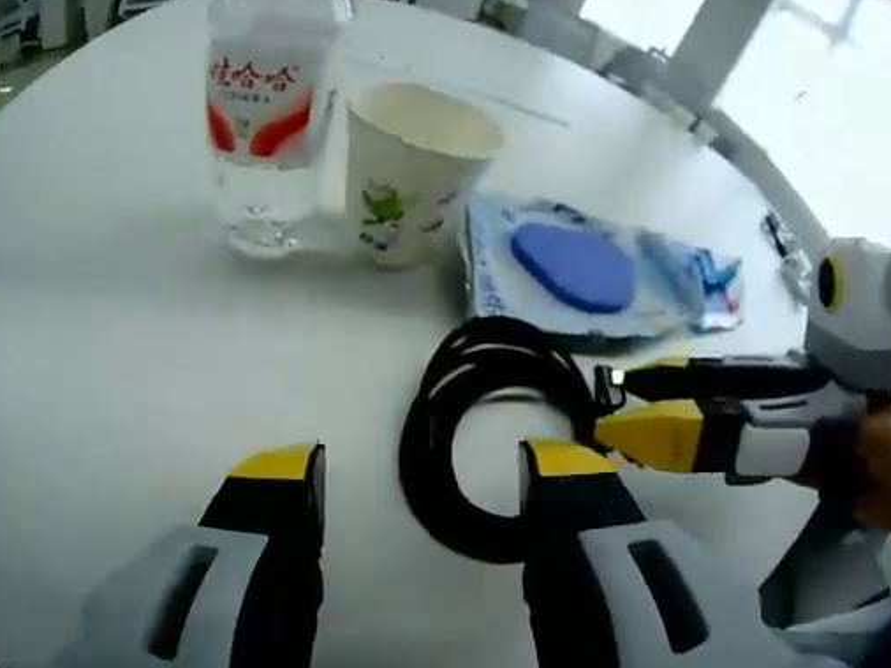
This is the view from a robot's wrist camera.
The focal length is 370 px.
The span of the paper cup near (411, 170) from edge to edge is 5.7 centimetres.
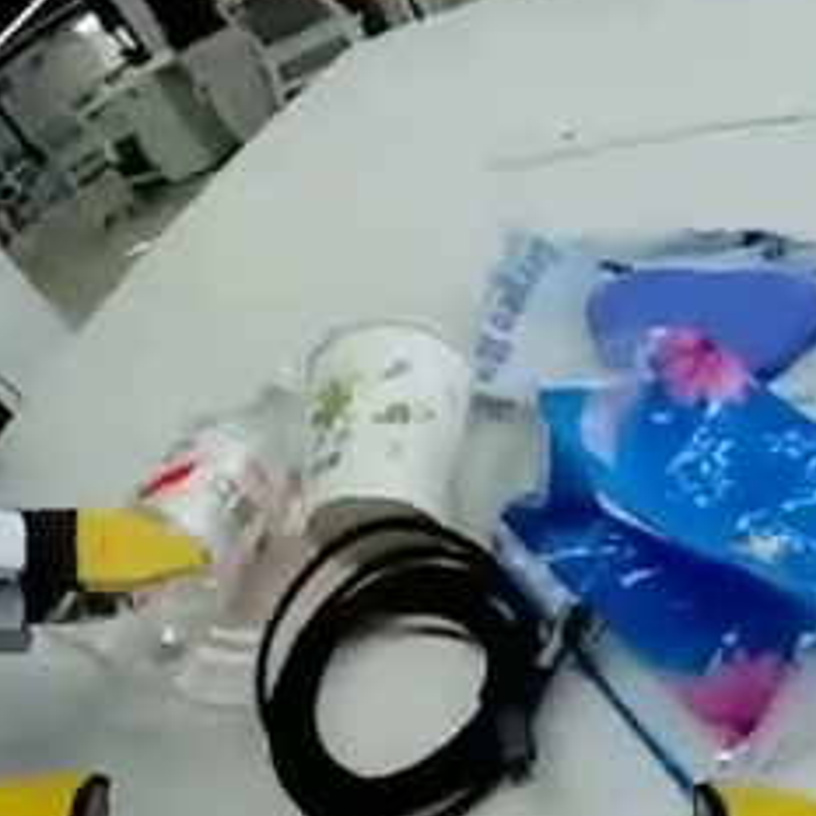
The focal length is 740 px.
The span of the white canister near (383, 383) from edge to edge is 5.7 centimetres.
